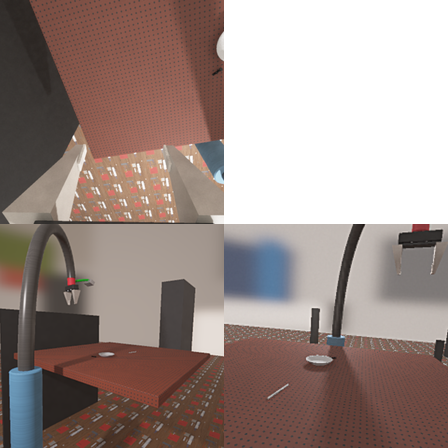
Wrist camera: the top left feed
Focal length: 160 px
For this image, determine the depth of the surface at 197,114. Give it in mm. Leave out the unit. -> 423
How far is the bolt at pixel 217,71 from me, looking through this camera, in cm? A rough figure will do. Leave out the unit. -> 36
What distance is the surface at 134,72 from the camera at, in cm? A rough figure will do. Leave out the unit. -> 39
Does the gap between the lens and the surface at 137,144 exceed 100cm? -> no
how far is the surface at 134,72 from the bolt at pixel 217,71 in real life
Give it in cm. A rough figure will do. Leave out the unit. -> 20
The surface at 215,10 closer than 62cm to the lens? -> yes
